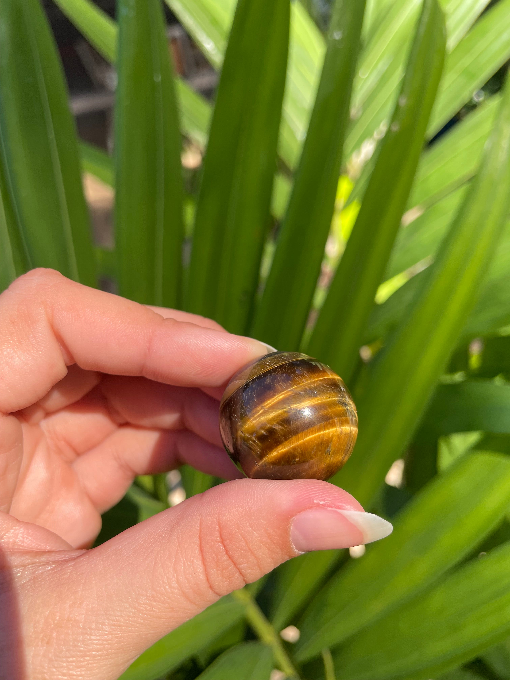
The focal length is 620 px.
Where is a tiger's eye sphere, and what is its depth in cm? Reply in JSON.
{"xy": [287, 418], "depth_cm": 12.0}
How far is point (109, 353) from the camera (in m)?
0.155
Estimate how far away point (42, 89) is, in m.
0.155
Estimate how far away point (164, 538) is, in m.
0.119
